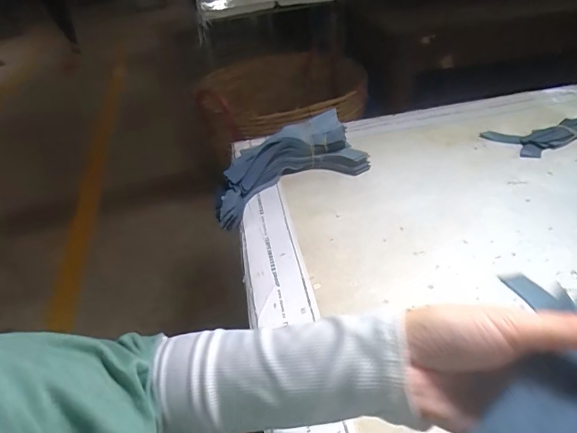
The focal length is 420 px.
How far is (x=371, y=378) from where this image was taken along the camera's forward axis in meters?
0.224

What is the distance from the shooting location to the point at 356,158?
0.628 metres

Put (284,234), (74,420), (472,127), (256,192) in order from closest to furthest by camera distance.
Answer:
1. (74,420)
2. (284,234)
3. (256,192)
4. (472,127)

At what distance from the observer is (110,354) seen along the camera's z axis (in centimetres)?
28.7

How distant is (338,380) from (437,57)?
1599mm

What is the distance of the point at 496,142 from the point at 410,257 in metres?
0.308

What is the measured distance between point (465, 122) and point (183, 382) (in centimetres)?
64.9

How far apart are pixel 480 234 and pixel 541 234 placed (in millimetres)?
71

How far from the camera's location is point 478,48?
1.785m

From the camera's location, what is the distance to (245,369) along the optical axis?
0.885 feet

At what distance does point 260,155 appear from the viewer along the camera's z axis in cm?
61.1

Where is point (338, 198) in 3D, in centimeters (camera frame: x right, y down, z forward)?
(7.2, -2.7, 59.9)

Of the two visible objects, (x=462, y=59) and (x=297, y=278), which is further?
(x=462, y=59)

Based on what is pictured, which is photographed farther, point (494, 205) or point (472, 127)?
point (472, 127)

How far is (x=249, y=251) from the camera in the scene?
53.1 cm

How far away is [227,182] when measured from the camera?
613mm

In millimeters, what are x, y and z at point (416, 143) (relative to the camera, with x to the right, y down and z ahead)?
(215, -123, 700)

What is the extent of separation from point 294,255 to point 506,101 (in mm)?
545

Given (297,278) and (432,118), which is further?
(432,118)

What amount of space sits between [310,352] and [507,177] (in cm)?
47.4

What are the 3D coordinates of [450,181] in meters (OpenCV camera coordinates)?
(0.235, -0.051, 0.603)

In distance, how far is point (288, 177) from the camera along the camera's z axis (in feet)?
2.133

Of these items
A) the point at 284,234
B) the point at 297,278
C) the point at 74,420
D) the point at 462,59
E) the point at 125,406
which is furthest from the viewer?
the point at 462,59
